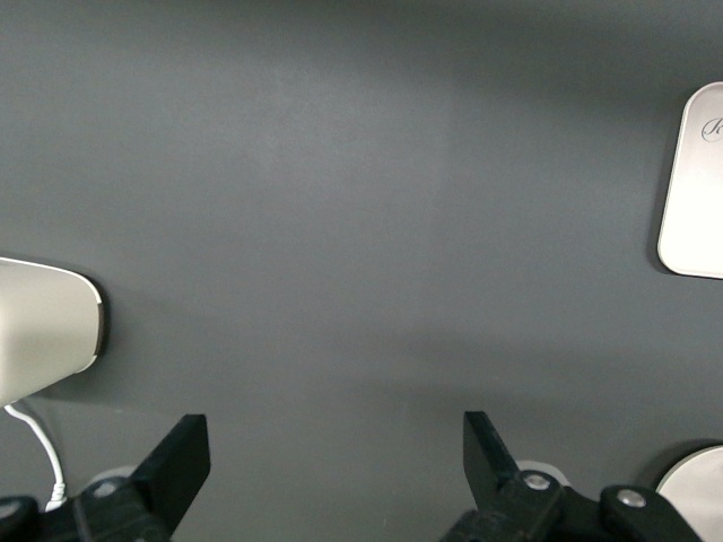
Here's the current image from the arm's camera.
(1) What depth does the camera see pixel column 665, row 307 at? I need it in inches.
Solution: 21.1 inches
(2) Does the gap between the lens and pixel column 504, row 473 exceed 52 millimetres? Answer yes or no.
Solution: yes
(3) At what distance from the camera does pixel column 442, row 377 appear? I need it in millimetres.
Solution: 563 millimetres
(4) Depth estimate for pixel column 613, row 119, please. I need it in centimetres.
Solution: 51.3 centimetres
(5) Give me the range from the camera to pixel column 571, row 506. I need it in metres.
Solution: 0.102 metres
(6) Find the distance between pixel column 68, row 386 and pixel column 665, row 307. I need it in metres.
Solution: 0.787 metres
